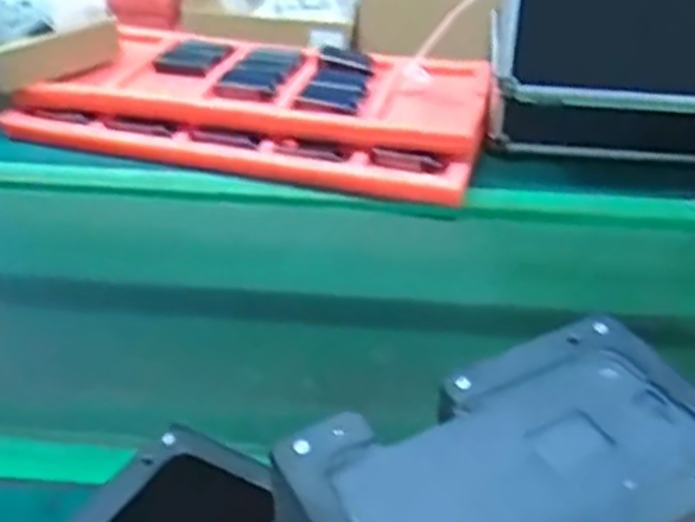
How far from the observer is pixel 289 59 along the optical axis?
105.7 centimetres

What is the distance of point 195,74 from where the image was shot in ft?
3.361

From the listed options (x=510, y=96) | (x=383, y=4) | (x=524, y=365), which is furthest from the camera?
(x=383, y=4)

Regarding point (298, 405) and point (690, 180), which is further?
point (690, 180)

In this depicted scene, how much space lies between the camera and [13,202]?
0.940 m

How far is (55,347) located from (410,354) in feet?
0.975

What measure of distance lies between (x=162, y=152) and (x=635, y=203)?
1.759 feet

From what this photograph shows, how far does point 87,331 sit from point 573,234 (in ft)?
1.555

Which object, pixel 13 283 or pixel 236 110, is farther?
pixel 236 110

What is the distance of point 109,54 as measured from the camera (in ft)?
3.389

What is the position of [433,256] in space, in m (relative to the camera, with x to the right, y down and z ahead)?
(0.086, -0.004, 0.820)

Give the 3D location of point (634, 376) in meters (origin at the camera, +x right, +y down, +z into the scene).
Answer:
(0.136, 0.055, 0.389)

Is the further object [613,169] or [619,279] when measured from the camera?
[613,169]

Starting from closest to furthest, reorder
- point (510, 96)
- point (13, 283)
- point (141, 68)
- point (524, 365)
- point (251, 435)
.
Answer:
1. point (524, 365)
2. point (251, 435)
3. point (13, 283)
4. point (510, 96)
5. point (141, 68)

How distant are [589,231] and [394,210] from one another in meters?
0.200

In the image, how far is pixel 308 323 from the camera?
738 millimetres

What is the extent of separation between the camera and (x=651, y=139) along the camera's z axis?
905 millimetres

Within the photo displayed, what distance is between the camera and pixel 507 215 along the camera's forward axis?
2.824ft

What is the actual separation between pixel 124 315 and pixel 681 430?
0.507m

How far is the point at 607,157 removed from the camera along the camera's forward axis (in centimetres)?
93.4

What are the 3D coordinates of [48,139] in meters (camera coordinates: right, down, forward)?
(-0.356, -0.144, 0.998)

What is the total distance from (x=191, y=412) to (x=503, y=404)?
0.339m

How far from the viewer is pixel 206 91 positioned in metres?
0.983
